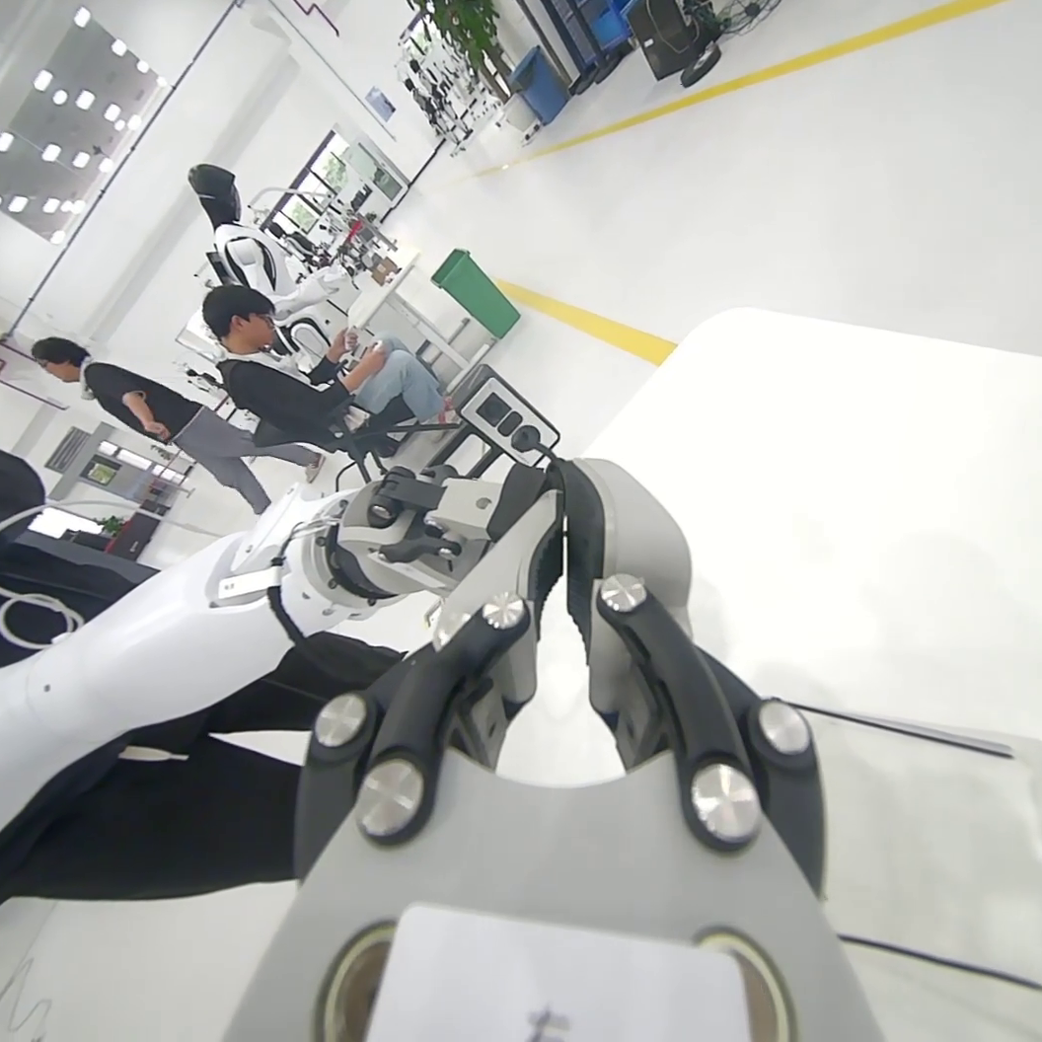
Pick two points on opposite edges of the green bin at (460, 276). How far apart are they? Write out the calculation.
True size ≈ 49.7 cm
Edge pixels: (444, 262), (513, 323)
Apparent size = √((513 − 444)² + (323 − 262)²) = 92 px
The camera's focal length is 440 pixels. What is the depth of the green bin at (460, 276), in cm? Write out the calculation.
Distance = focal length × true size / apparent size = 440 × 49.7 / 92 = 237.7 cm
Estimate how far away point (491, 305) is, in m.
2.571
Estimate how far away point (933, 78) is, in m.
1.419
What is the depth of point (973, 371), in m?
0.291
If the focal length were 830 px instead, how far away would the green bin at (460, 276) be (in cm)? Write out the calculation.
Distance = focal length × true size / apparent size = 830 × 49.7 / 92 = 448.4 cm
